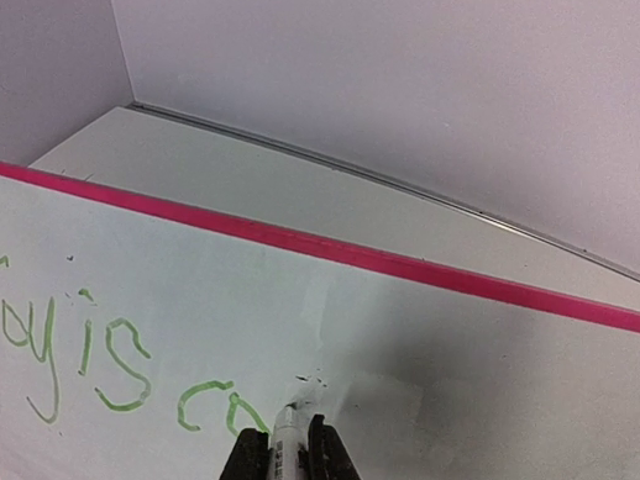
Input: Any idea how far the white-barrelled marker at (290, 468) is from the surface at (79, 302)? Tell me briefly.
Output: The distance is about 12.3 cm.
Input: farther from camera: the whiteboard at (455, 405) or the white wall at (419, 58)? Tell me briefly.
Output: Farther: the white wall
Input: From where this photo was taken, how far away is the surface at (79, 302)? Tell me briefly.
Output: It's roughly 15.5 cm from the lens.
Input: how far away is the white-barrelled marker at (290, 468) from the camera in this shot
Tell me briefly.
Output: 7.8 cm, roughly.
Input: Estimate the camera's range to the pale table at (269, 183). Tell me briefly.
Output: I'd estimate 55.7 cm.
Input: Now find how far the whiteboard at (455, 405) is from the white wall at (419, 58). Tell me briefly.
Output: Estimated: 43.1 cm.
Input: Distance of the surface at (51, 164) from the lens? Tell me briefly.
Output: That's 60.5 cm.
